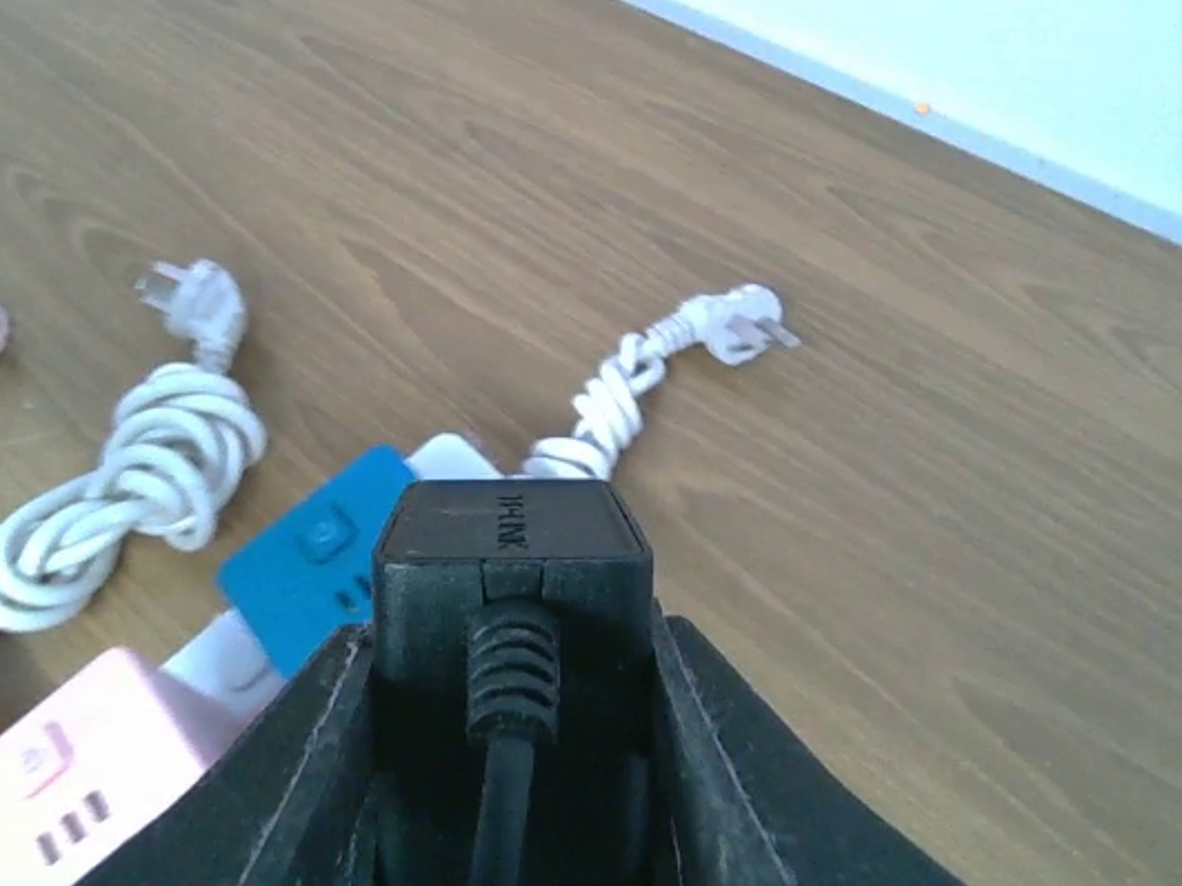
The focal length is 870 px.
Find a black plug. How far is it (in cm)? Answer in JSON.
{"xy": [507, 578], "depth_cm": 8.1}
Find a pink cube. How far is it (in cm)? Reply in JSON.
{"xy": [87, 769], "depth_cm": 20.2}
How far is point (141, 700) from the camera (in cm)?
21.0
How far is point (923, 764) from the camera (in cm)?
26.9
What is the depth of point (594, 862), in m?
0.08
